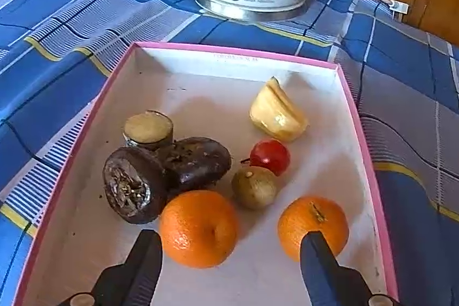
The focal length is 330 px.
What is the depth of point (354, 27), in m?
0.408
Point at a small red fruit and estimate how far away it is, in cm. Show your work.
Position in the image: (269, 154)
Opposite edges: (253, 148), (289, 162)
Size in pixels = √((289 − 253)² + (162 − 148)²) = 39 px
Real size ≈ 2.6 cm
Depth = focal length × real size ÷ size in pixels = 330 × 2.6 ÷ 39 = 22.0 cm
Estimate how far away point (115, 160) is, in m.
0.179
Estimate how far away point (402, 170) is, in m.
0.223
